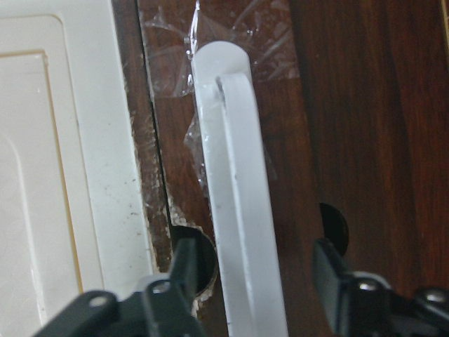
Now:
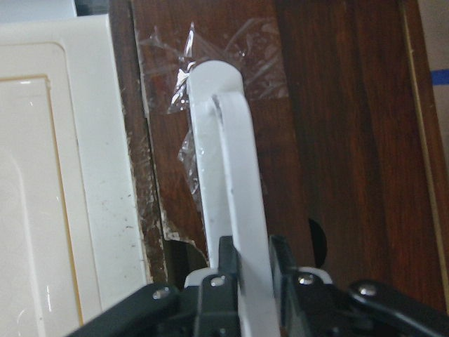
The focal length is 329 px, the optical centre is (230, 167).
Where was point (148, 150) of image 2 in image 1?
[153, 131]
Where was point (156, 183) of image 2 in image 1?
[162, 168]
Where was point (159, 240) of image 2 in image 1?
[166, 228]
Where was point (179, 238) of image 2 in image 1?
[186, 224]
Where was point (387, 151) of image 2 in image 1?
[418, 131]
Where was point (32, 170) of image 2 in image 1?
[31, 153]
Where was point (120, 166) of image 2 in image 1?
[123, 148]
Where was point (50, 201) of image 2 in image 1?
[50, 186]
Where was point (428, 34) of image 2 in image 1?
out of view
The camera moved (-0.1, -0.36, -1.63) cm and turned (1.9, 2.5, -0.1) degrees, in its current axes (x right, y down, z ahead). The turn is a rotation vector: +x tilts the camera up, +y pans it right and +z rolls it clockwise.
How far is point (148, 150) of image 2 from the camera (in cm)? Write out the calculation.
Match in image 1: (153, 131)
Lens distortion: small
Corrected for the turn = (153, 131) rotated by (-1.9, -2.5, 0.1) degrees = (138, 142)
Disparity in x = 138 - 148 = -10 px
Pixels from centre = 138 - 230 = -92 px
Depth = (focal length · move right - pixels from centre · move ahead) / disparity = (329 · (-0.1) - (-92) · (-1.63)) / (-10) = (-32.9 - 149.96) / (-10) = -182.86 / (-10) = 18.3 cm
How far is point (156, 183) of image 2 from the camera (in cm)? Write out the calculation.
Match in image 1: (162, 168)
Lens distortion: small
Corrected for the turn = (162, 168) rotated by (-1.9, -2.5, 0.1) degrees = (147, 179)
Disparity in x = 147 - 156 = -9 px, too small to triangulate
Estimated depth ≈ 18.1 cm
